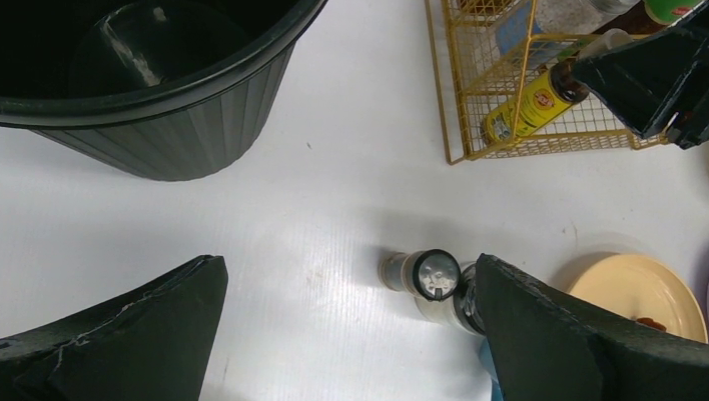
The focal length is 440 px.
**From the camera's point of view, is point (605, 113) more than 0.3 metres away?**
Yes.

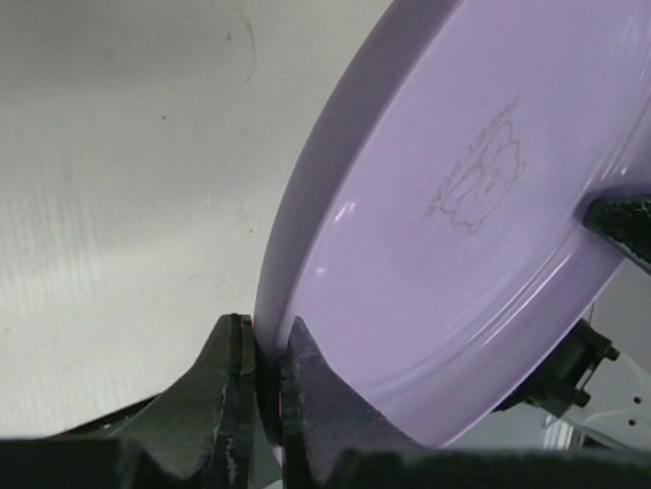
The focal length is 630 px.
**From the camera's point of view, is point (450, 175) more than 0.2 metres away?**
No.

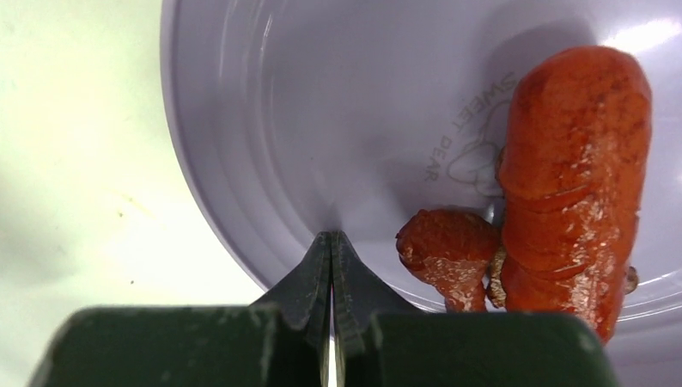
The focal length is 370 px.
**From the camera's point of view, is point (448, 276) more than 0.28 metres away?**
No.

